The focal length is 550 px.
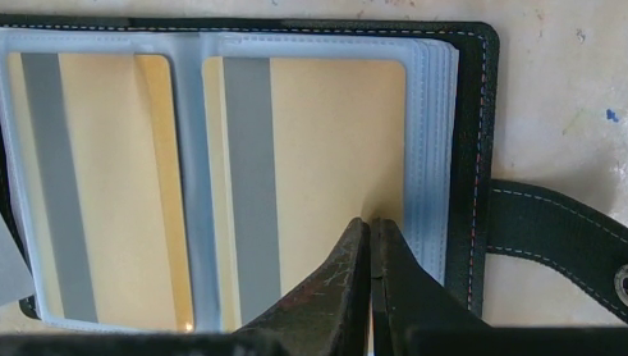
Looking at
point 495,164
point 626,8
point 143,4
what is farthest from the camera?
point 143,4

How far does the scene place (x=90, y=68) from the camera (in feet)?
0.531

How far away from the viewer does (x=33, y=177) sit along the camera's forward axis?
17.9 centimetres

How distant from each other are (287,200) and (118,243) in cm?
5.7

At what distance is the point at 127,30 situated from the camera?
0.534ft

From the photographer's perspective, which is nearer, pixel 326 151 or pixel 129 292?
pixel 326 151

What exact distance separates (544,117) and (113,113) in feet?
0.391

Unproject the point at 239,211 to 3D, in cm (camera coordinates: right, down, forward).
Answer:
(-2.0, 0.9, 16.2)

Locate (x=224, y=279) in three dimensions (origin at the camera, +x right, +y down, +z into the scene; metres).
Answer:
(-0.026, 0.030, 0.171)

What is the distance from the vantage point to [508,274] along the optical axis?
15.3cm

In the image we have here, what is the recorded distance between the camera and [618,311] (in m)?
0.125

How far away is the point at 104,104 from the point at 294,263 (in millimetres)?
70

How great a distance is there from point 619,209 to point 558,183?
0.057 feet

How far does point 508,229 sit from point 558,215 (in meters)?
0.014

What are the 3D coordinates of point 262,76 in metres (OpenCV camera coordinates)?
(-0.013, -0.027, 0.148)

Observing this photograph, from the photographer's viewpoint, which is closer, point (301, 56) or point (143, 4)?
point (301, 56)

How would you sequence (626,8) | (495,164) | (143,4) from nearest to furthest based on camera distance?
1. (626,8)
2. (495,164)
3. (143,4)

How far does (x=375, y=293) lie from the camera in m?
0.093

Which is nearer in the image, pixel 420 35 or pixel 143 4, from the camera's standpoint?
pixel 420 35

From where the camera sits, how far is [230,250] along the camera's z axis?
0.167 m

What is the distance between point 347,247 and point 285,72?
0.052 metres

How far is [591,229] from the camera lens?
0.129 meters

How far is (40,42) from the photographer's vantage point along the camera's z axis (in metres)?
0.167
